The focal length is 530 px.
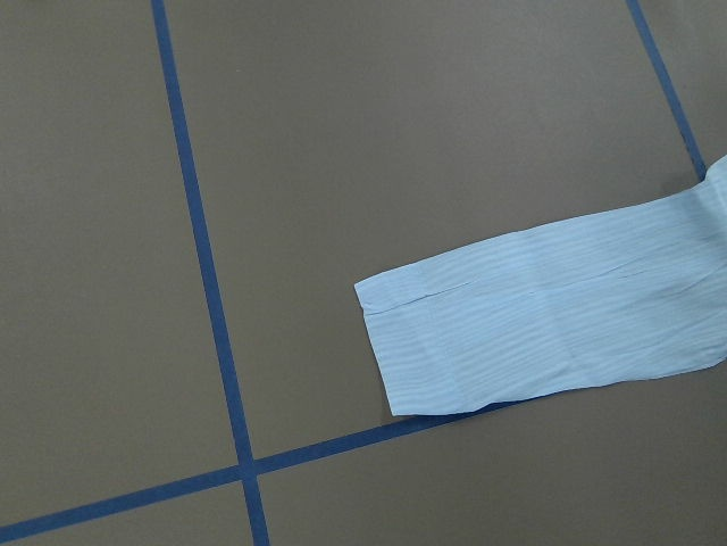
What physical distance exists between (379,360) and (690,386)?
0.755 feet

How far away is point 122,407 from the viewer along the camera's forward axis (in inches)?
13.98

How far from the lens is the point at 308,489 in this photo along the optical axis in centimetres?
35.3

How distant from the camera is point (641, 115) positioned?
437 mm

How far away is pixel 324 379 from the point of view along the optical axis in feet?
1.212

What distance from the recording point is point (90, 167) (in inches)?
15.33

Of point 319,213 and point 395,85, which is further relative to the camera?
point 395,85

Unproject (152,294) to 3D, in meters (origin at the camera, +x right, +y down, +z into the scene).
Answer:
(-0.149, 0.013, 0.373)

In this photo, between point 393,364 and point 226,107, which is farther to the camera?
point 226,107

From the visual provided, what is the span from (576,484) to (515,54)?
338 mm

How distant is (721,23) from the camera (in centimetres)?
46.5

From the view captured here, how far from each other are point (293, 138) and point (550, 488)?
0.315 metres

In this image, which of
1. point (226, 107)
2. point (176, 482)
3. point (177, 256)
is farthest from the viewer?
point (226, 107)

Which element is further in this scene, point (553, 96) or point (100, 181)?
point (553, 96)

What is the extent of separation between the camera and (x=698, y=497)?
0.371 m

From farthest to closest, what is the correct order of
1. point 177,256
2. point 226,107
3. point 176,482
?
1. point 226,107
2. point 177,256
3. point 176,482

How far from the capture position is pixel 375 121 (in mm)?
416

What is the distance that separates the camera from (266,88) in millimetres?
415

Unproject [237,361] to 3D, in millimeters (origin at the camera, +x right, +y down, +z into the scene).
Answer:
(-88, 59, 368)

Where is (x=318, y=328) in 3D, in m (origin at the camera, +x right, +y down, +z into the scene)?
(-0.032, 0.037, 0.377)

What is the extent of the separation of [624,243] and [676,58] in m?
0.181

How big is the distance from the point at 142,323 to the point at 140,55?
0.211m

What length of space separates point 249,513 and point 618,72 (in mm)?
448
